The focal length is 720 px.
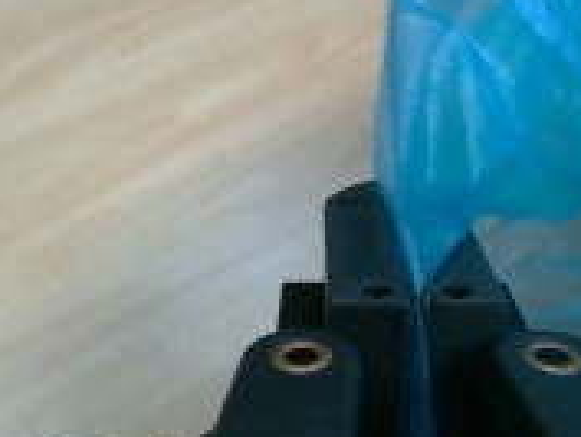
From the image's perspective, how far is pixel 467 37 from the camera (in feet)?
0.390

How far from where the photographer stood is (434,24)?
4.73 inches

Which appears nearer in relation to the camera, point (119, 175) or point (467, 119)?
point (467, 119)

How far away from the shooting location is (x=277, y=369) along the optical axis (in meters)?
0.074

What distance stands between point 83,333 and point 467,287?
0.713ft

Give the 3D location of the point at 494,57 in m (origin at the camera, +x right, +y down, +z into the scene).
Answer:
(0.035, -0.027, 0.120)

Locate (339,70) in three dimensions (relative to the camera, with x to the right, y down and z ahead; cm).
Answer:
(2.7, -7.9, 38.4)

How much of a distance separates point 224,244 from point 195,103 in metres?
0.083

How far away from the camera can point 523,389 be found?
69mm

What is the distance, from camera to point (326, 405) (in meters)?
0.068

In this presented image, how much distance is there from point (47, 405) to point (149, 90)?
6.42 inches

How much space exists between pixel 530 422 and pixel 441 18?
0.077 meters

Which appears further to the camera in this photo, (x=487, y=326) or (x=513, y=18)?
(x=513, y=18)

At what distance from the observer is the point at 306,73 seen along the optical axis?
37.8cm

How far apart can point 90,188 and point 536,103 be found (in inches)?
9.02

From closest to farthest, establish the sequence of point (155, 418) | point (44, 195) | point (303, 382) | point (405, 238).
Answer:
point (303, 382), point (405, 238), point (155, 418), point (44, 195)

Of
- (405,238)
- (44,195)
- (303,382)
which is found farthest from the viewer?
(44,195)

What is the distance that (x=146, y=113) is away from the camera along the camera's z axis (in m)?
0.345

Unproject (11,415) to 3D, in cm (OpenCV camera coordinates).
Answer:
(-9.8, 6.9, 25.3)

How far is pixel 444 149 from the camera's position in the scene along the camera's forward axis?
114 millimetres

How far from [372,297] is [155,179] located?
0.814 feet

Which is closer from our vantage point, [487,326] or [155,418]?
[487,326]

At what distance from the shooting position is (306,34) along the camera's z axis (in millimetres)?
397
